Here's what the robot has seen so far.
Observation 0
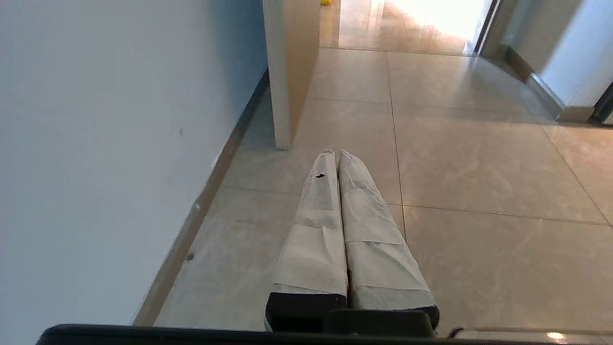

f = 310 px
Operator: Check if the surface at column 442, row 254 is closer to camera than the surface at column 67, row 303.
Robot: no
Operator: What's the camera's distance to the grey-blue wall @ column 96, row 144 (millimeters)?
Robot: 517
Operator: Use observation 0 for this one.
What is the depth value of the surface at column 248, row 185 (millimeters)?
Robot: 1052
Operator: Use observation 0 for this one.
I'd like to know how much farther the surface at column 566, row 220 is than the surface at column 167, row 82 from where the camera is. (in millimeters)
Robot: 234
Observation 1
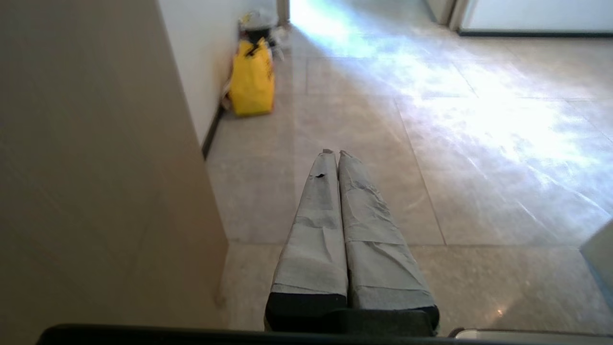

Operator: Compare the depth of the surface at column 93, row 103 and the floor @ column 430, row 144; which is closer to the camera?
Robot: surface at column 93, row 103
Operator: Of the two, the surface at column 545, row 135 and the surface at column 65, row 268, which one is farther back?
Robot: surface at column 545, row 135
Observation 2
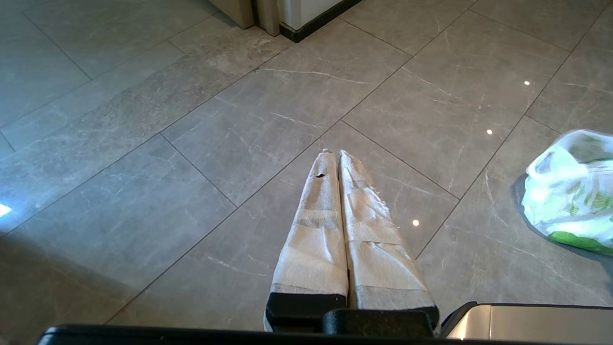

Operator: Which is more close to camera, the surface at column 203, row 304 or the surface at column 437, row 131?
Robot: surface at column 203, row 304
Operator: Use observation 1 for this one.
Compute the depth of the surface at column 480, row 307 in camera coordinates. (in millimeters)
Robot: 752
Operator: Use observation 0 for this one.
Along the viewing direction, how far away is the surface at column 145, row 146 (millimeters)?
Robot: 651
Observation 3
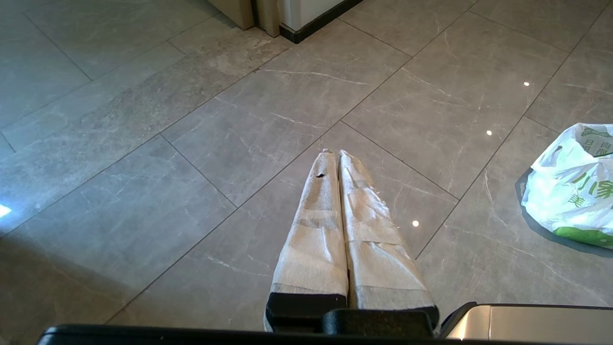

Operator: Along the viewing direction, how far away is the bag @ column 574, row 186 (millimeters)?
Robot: 673
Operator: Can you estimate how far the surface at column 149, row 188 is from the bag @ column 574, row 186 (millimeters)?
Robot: 1030
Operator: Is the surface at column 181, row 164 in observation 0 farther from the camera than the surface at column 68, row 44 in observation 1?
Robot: yes
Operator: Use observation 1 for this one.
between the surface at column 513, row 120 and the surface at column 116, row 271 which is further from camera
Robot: surface at column 513, row 120
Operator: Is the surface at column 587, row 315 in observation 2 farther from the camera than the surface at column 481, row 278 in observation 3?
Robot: no
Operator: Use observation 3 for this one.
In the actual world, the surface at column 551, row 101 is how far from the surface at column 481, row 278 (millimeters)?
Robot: 691
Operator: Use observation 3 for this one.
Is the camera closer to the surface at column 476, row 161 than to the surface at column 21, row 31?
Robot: yes
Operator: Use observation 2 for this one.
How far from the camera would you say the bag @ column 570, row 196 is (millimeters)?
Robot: 684
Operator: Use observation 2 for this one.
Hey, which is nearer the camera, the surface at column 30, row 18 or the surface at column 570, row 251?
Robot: surface at column 570, row 251
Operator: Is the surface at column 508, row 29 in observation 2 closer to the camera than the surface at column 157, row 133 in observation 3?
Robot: no
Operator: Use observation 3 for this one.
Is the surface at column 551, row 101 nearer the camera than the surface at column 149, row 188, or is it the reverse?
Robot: surface at column 149, row 188
